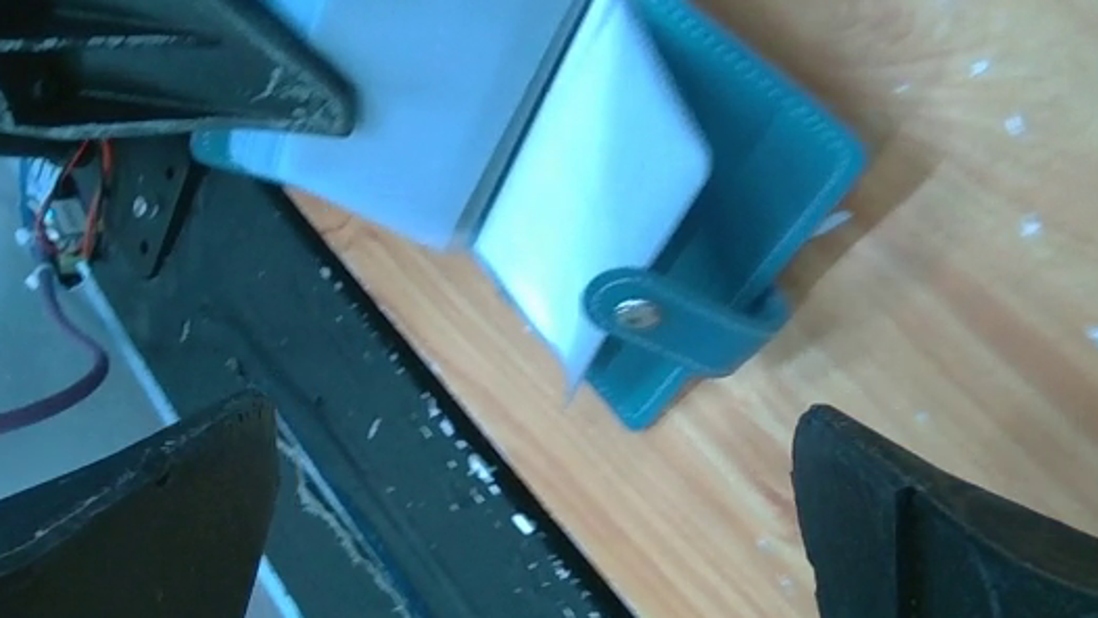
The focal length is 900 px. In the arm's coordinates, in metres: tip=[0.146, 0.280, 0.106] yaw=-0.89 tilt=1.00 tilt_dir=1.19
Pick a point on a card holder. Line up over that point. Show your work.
Card holder: pixel (660, 310)
Going straight down, the gripper lands at: (715, 372)
Gap right in the picture ≈ -0.005 m
Gap up in the picture ≈ 0.014 m
Picture right, in the arm's axes = (cos(yaw), sin(yaw)) = (cos(-0.89), sin(-0.89)) = (0.629, -0.777)
Picture up, in the arm's axes = (-sin(yaw), cos(yaw)) = (0.777, 0.629)
Move = gap right × picture right + gap up × picture up = -0.005 × (0.629, -0.777) + 0.014 × (0.777, 0.629) = (0.008, 0.013) m
Goal = tip + move = (0.146, 0.280) + (0.008, 0.013) = (0.154, 0.293) m
Distance to move = √(0.008² + 0.013²) = 0.015 m
Lined up to begin with (within 0.02 m)? 0.015 < 0.02, so yes
